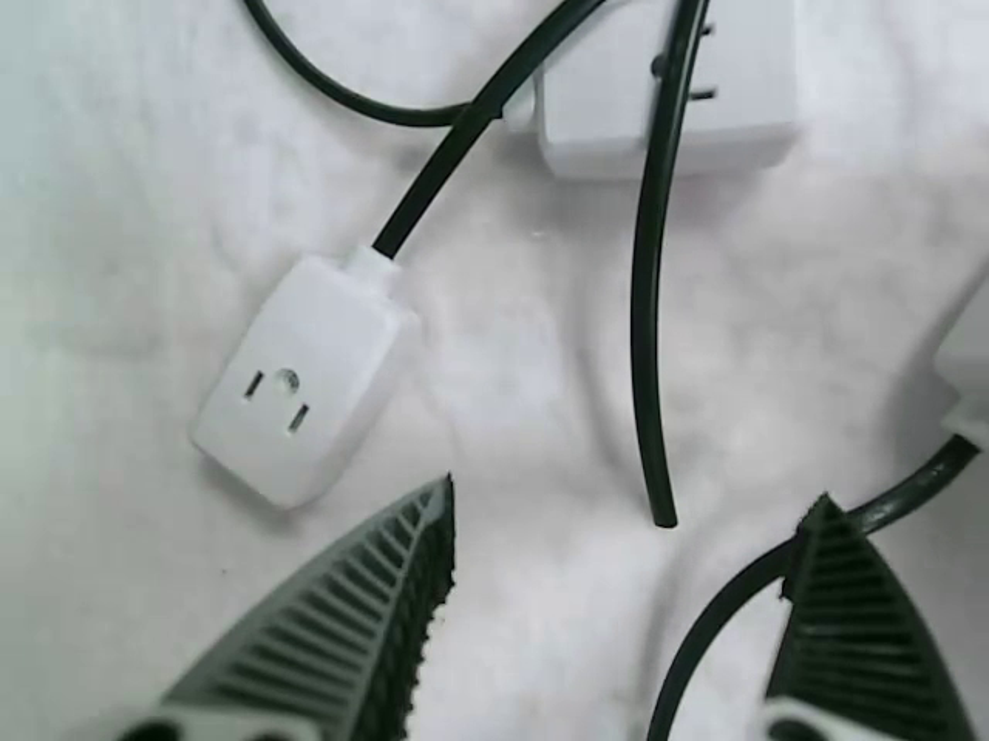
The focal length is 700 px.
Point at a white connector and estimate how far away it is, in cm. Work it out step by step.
Pixel: (311, 377)
Edges: (244, 482), (385, 258)
Apparent span = √((385 - 244)² + (482 - 258)²) = 265 px
True span ≈ 4.9 cm
Distance = focal length · true span / apparent span = 700 · 4.9 / 265 = 12.9 cm
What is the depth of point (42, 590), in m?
0.16
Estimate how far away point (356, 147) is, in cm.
14.0
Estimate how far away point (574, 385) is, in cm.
13.6
